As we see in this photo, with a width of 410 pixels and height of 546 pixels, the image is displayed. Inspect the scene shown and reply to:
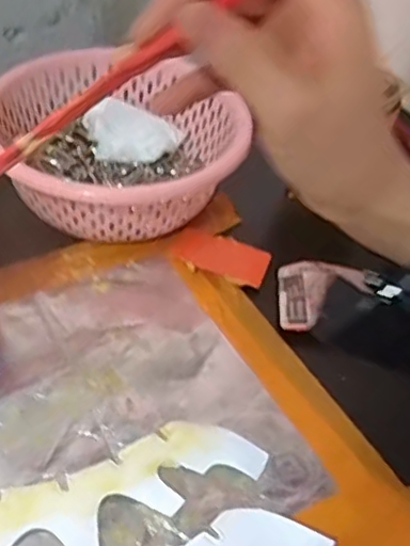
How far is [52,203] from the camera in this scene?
0.530 m

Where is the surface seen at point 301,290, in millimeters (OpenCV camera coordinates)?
(77, 15, 544)

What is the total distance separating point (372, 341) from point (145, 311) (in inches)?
9.40

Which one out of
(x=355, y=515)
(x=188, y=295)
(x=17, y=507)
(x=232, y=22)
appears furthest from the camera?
(x=188, y=295)

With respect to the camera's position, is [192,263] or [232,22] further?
[192,263]

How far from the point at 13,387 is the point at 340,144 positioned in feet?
0.921

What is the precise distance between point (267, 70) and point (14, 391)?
10.91 inches

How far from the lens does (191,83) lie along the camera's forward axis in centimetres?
31.6

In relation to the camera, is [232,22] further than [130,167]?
No

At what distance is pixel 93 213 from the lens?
1.726 ft

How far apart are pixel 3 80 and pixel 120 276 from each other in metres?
0.207

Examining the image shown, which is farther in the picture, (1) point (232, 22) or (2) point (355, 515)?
(2) point (355, 515)

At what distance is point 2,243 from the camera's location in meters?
0.552

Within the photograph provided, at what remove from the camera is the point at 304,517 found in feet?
1.352

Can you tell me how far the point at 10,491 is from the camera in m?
0.384

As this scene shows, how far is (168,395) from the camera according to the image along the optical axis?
0.461 meters

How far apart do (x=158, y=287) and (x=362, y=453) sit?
201 mm

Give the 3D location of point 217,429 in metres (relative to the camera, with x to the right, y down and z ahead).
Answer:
(0.008, 0.105, 0.442)

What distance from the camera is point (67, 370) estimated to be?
457 millimetres

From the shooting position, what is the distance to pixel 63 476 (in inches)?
15.80

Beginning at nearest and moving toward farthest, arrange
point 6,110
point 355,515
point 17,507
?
point 17,507 → point 355,515 → point 6,110

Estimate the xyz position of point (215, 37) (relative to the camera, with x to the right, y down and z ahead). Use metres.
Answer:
(0.003, -0.095, 0.281)

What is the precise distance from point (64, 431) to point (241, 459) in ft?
0.387
